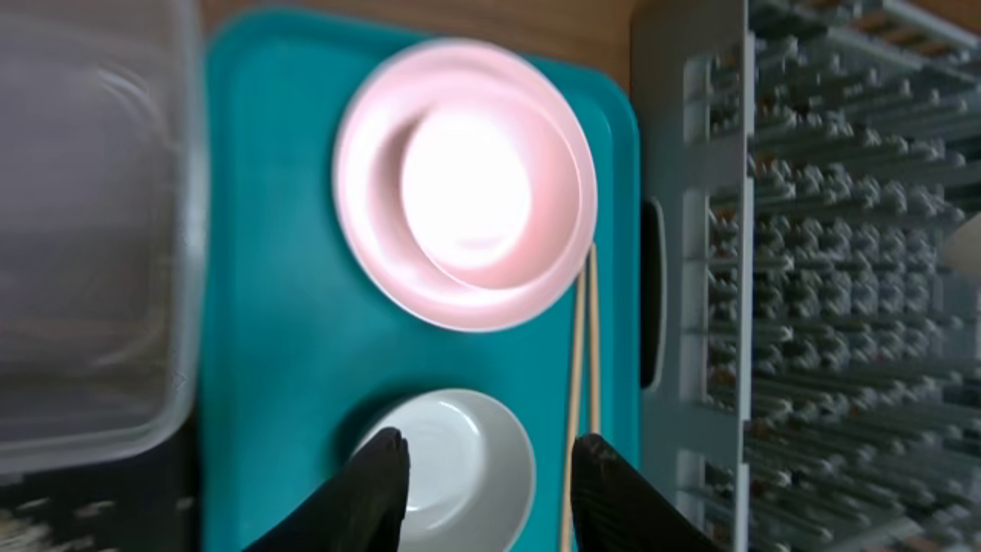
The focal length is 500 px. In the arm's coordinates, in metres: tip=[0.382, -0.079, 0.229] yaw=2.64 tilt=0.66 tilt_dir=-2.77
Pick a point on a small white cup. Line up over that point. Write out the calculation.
Small white cup: pixel (471, 454)
Going straight down, the gripper lands at: (320, 341)
Offset right in the image ≈ 0.099 m
Offset up in the image ≈ -0.080 m
Image right, in the arm's axes = (cos(yaw), sin(yaw)) = (cos(2.64), sin(2.64)) = (-0.877, 0.481)
Image up, in the arm's axes = (-sin(yaw), cos(yaw)) = (-0.481, -0.877)
Move = offset right × image right + offset up × image up = 0.099 × (-0.877, 0.481) + (-0.080) × (-0.481, -0.877) = (-0.048, 0.118) m
Target = tip + move = (0.382, -0.079) + (-0.048, 0.118) = (0.334, 0.039) m
Distance to move = √((-0.048)² + 0.118²) = 0.127 m
Lined up to begin with (within 0.02 m)? 0.127 ≥ 0.02, so no
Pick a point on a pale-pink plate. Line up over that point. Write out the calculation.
Pale-pink plate: pixel (471, 250)
Going straight down, the gripper lands at: (320, 341)
Offset right in the image ≈ 0.094 m
Offset up in the image ≈ 0.059 m
Image right, in the arm's axes = (cos(yaw), sin(yaw)) = (cos(2.64), sin(2.64)) = (-0.877, 0.481)
Image up, in the arm's axes = (-sin(yaw), cos(yaw)) = (-0.481, -0.877)
Move = offset right × image right + offset up × image up = 0.094 × (-0.877, 0.481) + 0.059 × (-0.481, -0.877) = (-0.111, -0.007) m
Target = tip + move = (0.382, -0.079) + (-0.111, -0.007) = (0.271, -0.086) m
Distance to move = √((-0.111)² + (-0.007)²) = 0.111 m
Lined up to begin with (within 0.02 m)? 0.111 ≥ 0.02, so no
